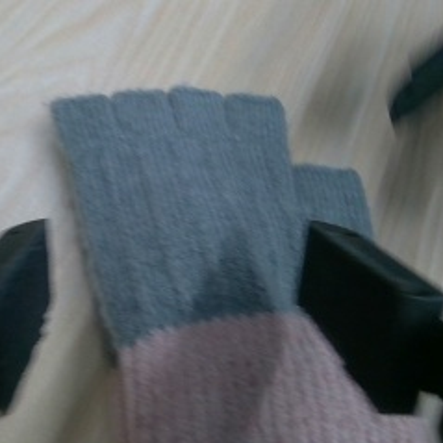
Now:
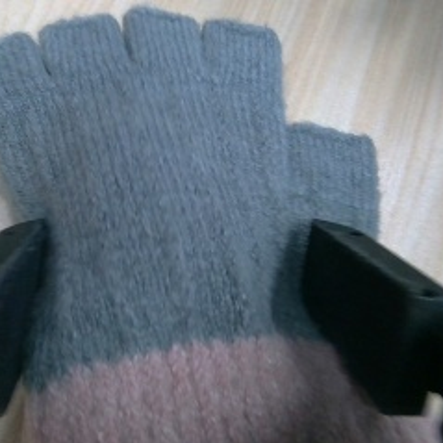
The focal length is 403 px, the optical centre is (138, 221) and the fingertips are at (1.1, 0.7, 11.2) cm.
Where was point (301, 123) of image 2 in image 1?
[301, 164]
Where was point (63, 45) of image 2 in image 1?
[130, 109]
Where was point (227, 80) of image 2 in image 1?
[245, 137]
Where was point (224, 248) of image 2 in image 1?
[246, 253]
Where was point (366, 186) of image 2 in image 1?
[357, 203]
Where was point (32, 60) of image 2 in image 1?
[109, 115]
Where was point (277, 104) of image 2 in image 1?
[283, 152]
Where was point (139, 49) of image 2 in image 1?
[182, 118]
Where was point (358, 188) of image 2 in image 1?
[351, 205]
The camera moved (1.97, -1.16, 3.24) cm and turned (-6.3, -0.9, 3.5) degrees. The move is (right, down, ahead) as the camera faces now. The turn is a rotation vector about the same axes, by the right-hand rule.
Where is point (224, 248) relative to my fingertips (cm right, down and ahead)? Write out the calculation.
Match in image 1: (246, 253)
Lens distortion: small
Without the rotation = (246, 253) rotated by (6.3, 0.9, -3.5) degrees = (253, 202)
Disparity in y = 202 - 248 = -46 px
Pixels from centre = 202 - 221 = -19 px
Depth = (focal length * move down - pixels from centre * move ahead) / disparity = (403 * (-1.16) - (-19) * 3.24) / (-46) = (-467.48 - (-61.56)) / (-46) = -405.92 / (-46) = 8.8 cm
Right of the camera = (x - centre x) * depth / focal length = (224 - 138) * 8.8 / 403 = 1.9 cm
Down from the camera = (y - centre y) * depth / focal length = (248 - 221) * 8.8 / 403 = 0.6 cm
Offset = (right, down, depth) - fingertips = (1.9, 0.6, 8.8) - (1.1, 0.7, 11.2) = (0.8, -0.1, -2.4) cm
Between the fingers? yes
